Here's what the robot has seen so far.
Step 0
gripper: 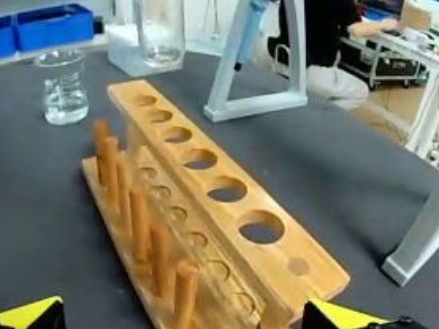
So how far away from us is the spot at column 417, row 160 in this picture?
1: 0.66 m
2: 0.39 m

2

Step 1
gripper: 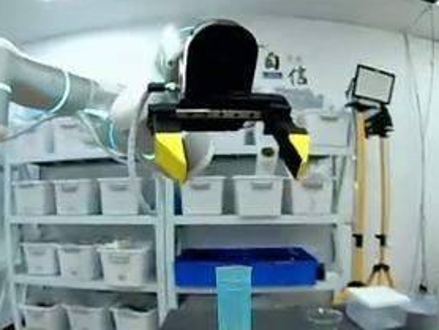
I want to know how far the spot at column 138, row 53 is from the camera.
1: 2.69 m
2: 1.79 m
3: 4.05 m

1

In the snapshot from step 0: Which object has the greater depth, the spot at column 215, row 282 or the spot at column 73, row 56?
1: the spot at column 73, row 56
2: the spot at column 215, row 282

1

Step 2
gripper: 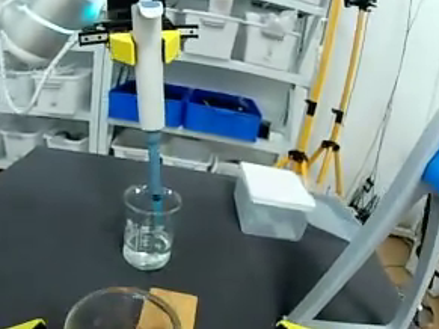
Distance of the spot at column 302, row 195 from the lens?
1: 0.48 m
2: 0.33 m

1

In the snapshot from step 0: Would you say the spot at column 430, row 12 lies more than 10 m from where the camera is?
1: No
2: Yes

1

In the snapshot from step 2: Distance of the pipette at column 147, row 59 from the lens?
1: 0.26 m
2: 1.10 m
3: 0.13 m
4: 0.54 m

1

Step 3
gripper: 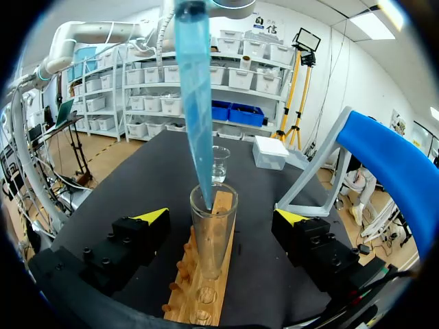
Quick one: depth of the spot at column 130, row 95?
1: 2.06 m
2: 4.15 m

1

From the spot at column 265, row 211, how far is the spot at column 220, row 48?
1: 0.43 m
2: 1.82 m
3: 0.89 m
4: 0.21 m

2

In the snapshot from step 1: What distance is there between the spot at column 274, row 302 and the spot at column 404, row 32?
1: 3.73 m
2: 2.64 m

2

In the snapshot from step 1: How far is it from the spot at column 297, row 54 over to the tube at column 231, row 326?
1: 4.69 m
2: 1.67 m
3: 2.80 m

3

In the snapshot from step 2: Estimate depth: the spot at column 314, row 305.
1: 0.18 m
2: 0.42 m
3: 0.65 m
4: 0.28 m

4

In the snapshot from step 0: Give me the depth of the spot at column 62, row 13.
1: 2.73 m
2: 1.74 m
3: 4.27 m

2

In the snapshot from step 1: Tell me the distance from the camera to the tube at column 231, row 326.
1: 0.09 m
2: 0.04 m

1

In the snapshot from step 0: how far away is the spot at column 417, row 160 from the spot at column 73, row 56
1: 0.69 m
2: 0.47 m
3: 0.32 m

2

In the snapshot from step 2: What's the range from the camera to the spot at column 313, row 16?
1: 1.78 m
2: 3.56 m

1

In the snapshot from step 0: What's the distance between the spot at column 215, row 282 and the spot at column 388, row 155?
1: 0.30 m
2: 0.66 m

1

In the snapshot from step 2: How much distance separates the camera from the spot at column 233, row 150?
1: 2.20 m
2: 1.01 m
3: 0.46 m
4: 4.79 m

1

